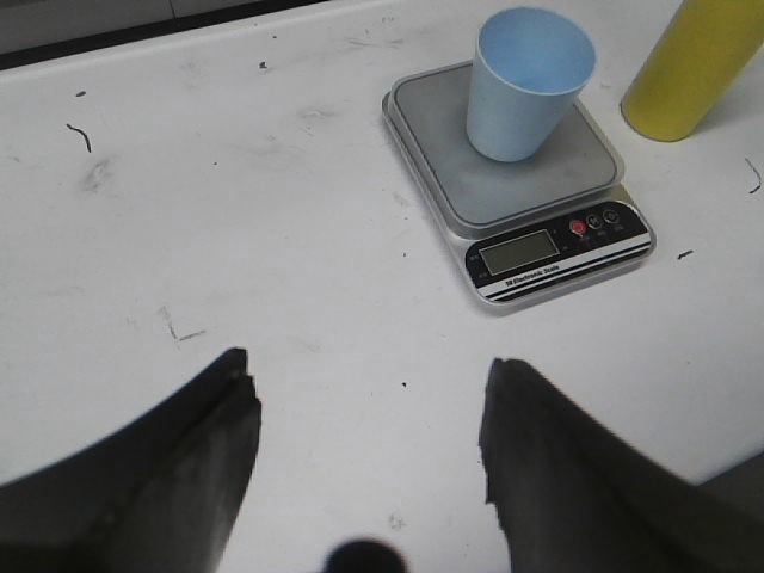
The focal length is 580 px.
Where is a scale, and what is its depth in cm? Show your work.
Location: (544, 226)
Endpoints: (435, 214), (601, 131)
Apparent span = √((601 - 435)² + (214 - 131)²) = 186 px
Real span ≈ 14.6 cm
Distance from the camera = focal length × real span / apparent span = 580 × 14.6 / 186 = 45.5 cm
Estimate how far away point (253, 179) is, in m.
0.450
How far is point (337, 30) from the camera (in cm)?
53.4
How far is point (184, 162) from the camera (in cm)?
45.3
